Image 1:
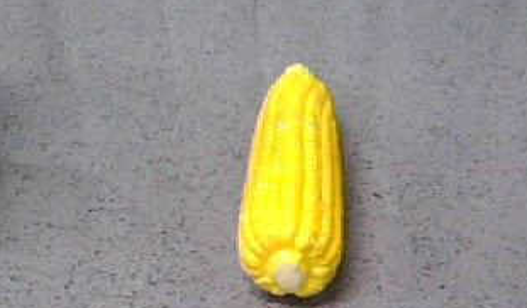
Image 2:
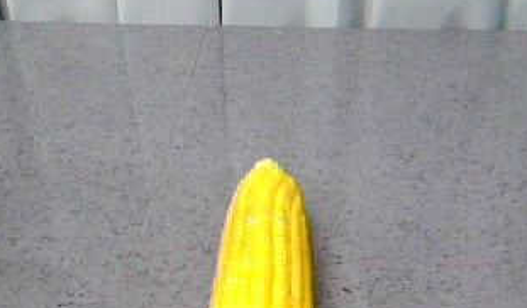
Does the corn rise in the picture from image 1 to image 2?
No.
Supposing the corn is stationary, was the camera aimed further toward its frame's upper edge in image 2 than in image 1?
Yes.
